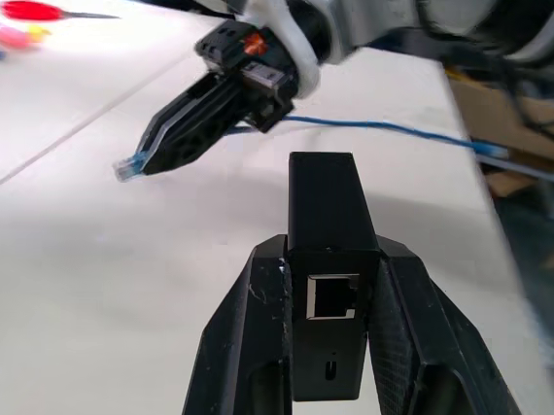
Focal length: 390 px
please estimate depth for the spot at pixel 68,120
The spot at pixel 68,120 sits about 14.8 in away.
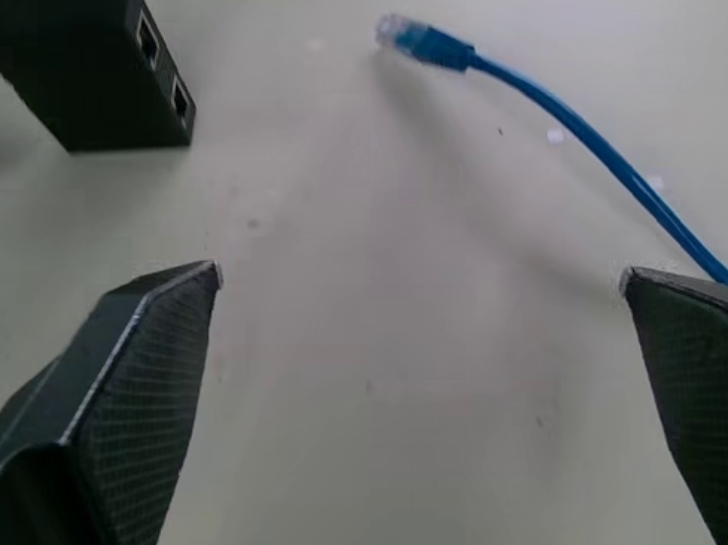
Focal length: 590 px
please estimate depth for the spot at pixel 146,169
The spot at pixel 146,169 sits about 8.1 in away.
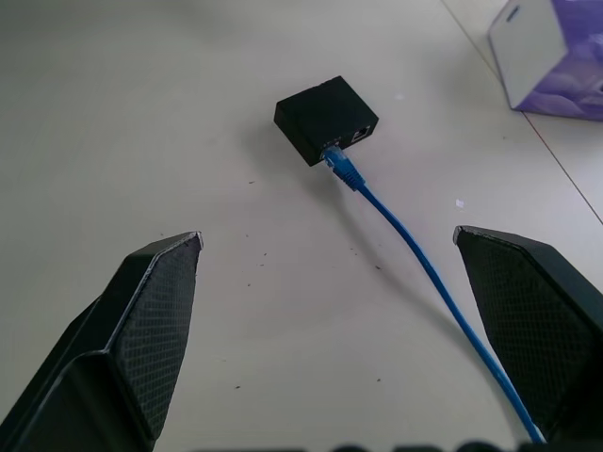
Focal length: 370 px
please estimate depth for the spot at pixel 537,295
The spot at pixel 537,295 sits about 2.7 in away.
